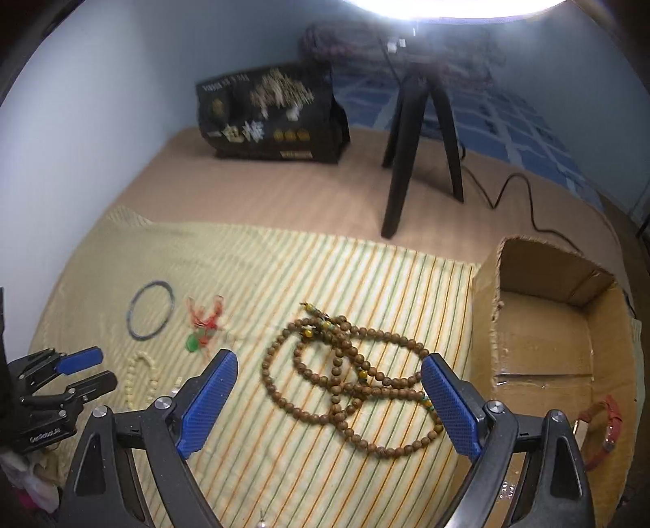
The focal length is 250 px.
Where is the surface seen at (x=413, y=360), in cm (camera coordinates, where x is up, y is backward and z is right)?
(-5.7, -17.1, 6.4)

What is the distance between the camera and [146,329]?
0.675 feet

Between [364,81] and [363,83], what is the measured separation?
0.102 feet

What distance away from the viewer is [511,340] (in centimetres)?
16.0

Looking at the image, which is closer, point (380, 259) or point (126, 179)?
point (380, 259)

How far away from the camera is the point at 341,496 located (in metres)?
0.12

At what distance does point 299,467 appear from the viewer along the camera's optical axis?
0.451 feet

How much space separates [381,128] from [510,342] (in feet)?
1.36

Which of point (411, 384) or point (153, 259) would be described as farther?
point (153, 259)

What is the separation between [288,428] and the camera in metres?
0.15

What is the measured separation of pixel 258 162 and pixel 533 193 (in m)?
0.42

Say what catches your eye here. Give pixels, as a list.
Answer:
- red strap (611, 431)
- cardboard box (540, 349)

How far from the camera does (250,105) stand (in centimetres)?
27.3

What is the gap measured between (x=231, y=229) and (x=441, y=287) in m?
0.22

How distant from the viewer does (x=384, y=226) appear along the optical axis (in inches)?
9.53

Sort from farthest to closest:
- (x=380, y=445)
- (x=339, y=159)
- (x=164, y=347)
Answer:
(x=339, y=159) > (x=164, y=347) > (x=380, y=445)

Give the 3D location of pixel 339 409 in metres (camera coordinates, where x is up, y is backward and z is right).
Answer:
(-0.084, -0.151, 0.008)

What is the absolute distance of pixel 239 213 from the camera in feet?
0.92
